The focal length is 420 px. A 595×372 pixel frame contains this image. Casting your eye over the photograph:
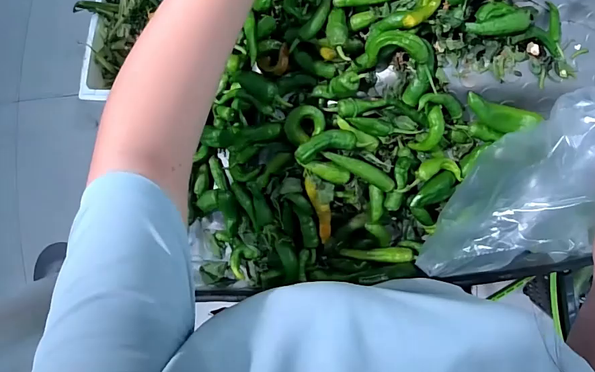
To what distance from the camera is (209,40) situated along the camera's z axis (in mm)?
271

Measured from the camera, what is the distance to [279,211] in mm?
419

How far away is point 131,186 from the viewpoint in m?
0.23

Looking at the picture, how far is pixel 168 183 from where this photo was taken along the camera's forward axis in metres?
0.27

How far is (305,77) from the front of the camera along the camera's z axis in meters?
0.38

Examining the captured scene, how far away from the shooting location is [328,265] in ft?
1.43

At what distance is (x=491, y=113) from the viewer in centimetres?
36.0

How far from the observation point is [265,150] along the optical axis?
0.41 m

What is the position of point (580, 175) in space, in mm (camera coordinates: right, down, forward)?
(219, -4, 268)

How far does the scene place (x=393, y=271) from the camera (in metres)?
0.42
